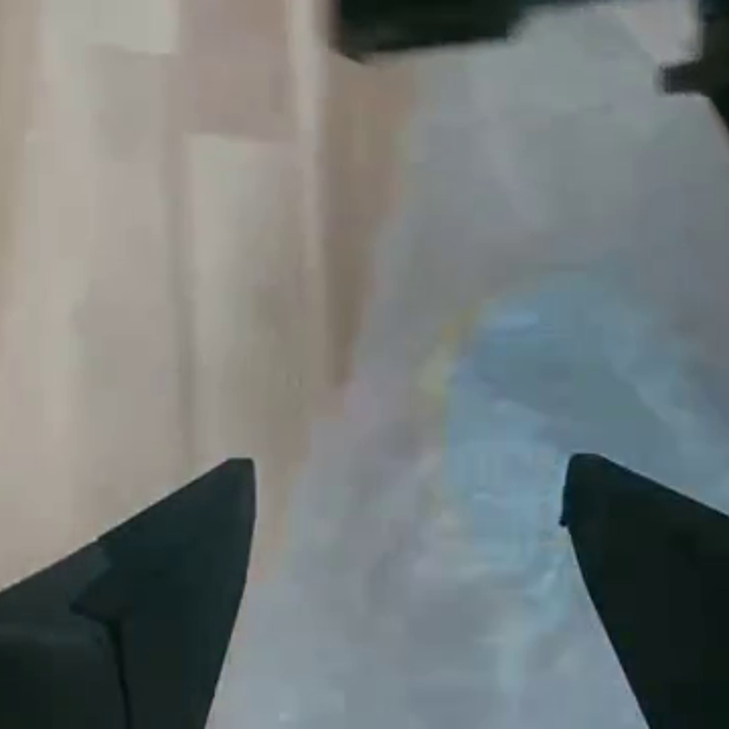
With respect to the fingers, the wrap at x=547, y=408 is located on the right.
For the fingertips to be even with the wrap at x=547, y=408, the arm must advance 16.2 cm.
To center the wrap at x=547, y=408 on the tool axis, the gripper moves 7.6 cm right and 5.9 cm down.
